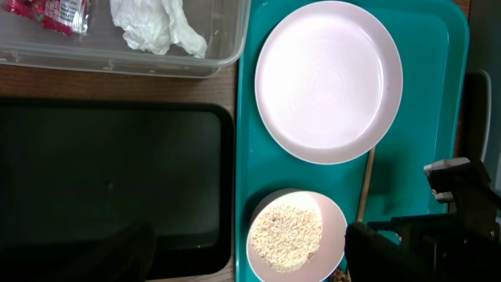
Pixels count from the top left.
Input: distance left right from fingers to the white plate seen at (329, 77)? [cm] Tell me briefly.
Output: From here, 9.6 centimeters right.
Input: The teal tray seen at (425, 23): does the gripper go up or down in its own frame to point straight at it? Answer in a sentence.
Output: Shift up.
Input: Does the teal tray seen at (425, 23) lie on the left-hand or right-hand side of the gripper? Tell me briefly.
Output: Right, judging by the image.
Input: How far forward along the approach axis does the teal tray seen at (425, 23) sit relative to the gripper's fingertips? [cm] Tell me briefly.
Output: 29.5 centimeters more.
